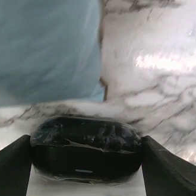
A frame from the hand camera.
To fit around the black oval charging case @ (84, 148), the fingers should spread 3.7 cm.
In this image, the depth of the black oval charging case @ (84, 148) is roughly 12.8 cm.
